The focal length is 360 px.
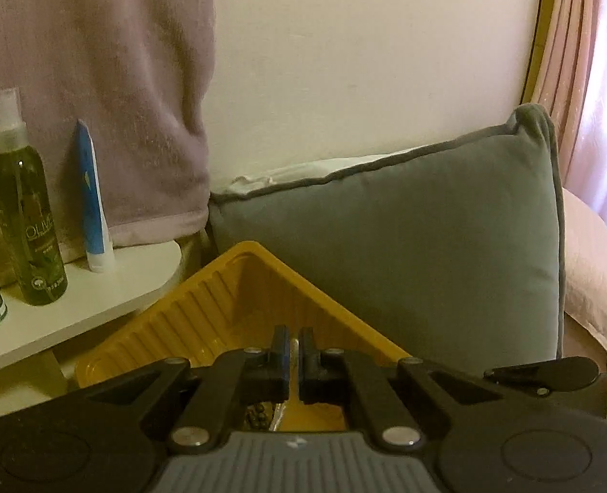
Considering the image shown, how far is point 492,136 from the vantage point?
290 mm

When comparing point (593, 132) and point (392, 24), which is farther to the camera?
point (593, 132)

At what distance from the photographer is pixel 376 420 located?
0.065m

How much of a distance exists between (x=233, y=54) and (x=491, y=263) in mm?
363

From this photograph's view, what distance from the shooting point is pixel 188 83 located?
31.2cm

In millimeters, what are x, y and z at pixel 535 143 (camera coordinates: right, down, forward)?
(216, -96, 275)

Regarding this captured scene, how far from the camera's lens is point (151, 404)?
0.069 meters

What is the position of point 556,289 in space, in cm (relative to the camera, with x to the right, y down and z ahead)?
(24.7, 4.2, 28.7)

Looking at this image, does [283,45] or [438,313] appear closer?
[438,313]

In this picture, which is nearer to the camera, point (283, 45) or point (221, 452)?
point (221, 452)

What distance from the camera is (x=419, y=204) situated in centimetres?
29.7

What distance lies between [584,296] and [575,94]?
50.37 inches

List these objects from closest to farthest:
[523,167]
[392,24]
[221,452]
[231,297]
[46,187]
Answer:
[221,452]
[46,187]
[523,167]
[231,297]
[392,24]

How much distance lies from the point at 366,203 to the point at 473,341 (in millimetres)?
159

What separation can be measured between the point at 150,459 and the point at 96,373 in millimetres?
260

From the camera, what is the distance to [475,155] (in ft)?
0.941

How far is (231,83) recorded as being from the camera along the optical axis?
406 millimetres

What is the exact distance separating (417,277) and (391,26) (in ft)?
1.667

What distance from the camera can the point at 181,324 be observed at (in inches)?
12.18

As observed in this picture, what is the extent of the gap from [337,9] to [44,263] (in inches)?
20.09

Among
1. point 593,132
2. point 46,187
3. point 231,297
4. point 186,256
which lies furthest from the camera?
point 593,132

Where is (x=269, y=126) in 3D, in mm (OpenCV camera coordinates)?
(-47, -167, 484)

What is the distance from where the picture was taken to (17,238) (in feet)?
0.696
